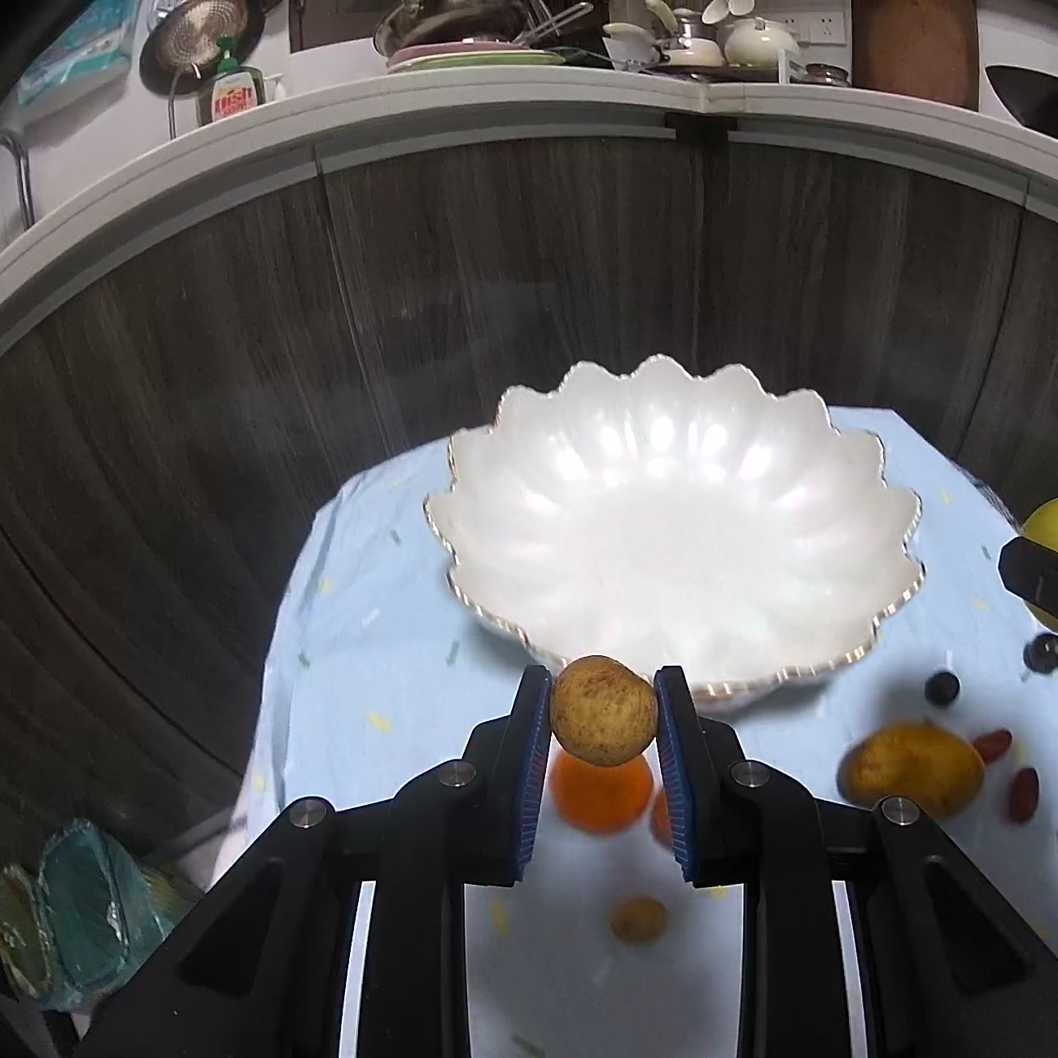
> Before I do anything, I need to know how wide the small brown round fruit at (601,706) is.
2.6 cm
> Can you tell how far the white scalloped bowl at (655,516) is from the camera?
34.2 cm
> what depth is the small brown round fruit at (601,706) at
10.5 cm
